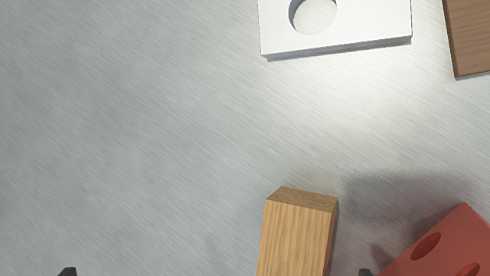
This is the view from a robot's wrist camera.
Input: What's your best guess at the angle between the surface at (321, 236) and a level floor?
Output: 0°.
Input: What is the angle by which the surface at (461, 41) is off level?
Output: 0°.
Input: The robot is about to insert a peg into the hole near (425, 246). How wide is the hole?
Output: 0.8 inches.
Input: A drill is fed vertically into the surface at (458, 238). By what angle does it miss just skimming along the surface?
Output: 0°.
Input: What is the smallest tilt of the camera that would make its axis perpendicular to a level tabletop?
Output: 20°.
